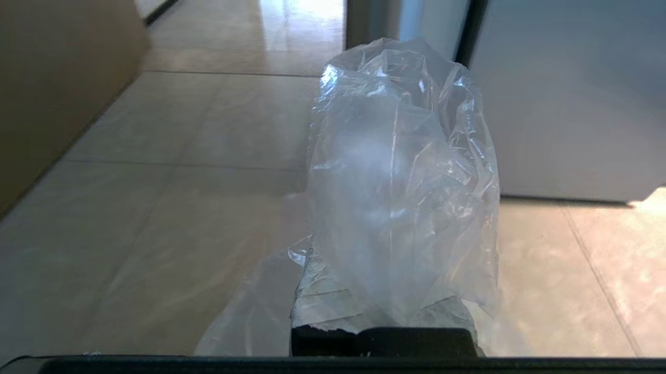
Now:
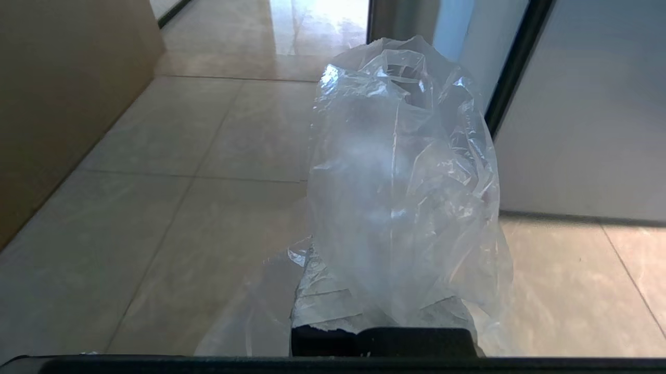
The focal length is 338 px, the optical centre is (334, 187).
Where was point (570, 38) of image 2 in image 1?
[511, 23]
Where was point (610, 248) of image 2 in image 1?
[568, 225]
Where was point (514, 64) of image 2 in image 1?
[464, 49]
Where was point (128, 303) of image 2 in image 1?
[109, 280]
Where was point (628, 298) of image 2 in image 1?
[581, 270]
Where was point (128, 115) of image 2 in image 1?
[114, 108]
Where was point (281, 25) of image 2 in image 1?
[267, 22]
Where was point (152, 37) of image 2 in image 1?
[138, 35]
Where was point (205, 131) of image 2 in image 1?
[188, 123]
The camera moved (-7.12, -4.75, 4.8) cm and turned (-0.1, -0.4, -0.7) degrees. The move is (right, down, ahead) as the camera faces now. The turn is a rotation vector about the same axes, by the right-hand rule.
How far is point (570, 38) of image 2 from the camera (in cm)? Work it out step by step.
Same point in image 1: (511, 23)
Lens distortion: small
Without the rotation = (511, 23) rotated by (0.1, 0.4, 0.7) degrees = (516, 24)
Disparity in x = 516 - 570 = -54 px
Pixels from centre = 516 - 334 = 182 px
Depth = (focal length * move right - pixels from centre * move ahead) / disparity = (338 * (-7.12) - 182 * 4.8) / (-54) = (-2406.56 - 873.6) / (-54) = -3280.16 / (-54) = 60.7 cm
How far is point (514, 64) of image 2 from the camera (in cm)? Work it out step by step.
Same point in image 1: (464, 49)
Lens distortion: small
Without the rotation = (464, 49) rotated by (0.1, 0.4, 0.7) degrees = (468, 50)
Disparity in x = 468 - 514 = -46 px
Pixels from centre = 468 - 334 = 134 px
Depth = (focal length * move right - pixels from centre * move ahead) / disparity = (338 * (-7.12) - 134 * 4.8) / (-46) = (-2406.56 - 643.2) / (-46) = -3049.76 / (-46) = 66.3 cm
